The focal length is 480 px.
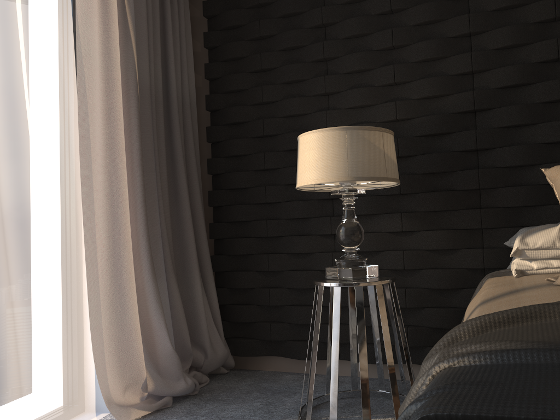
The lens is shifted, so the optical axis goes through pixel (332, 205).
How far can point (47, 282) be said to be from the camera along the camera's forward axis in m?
1.90

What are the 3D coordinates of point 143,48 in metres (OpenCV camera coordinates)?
(-0.99, -0.81, 2.50)

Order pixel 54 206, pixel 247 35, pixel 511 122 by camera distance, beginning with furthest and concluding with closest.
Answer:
pixel 247 35 > pixel 511 122 > pixel 54 206

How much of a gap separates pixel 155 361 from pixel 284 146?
4.35 feet

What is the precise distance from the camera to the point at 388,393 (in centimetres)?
230

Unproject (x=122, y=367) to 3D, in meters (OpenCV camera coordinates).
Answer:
(-0.96, 0.74, 2.20)

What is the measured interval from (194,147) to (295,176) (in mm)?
675

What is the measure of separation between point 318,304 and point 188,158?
1.38m

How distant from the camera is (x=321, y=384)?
8.46 ft

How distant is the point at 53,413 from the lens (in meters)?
1.90

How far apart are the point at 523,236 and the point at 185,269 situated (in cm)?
176

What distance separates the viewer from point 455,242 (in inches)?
96.1

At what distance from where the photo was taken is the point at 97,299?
83.5 inches

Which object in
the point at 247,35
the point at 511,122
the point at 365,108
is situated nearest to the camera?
the point at 511,122

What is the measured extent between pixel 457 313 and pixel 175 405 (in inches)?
57.6

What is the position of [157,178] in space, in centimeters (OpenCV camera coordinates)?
(-92, -14, 253)

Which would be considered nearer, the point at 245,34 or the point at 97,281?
the point at 97,281

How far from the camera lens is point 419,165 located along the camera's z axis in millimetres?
2527

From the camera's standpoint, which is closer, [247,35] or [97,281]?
[97,281]

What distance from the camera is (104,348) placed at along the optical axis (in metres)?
2.15

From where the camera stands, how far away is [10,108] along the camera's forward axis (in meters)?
1.75

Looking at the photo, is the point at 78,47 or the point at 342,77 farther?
the point at 342,77

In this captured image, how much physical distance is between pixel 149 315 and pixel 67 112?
3.23 ft
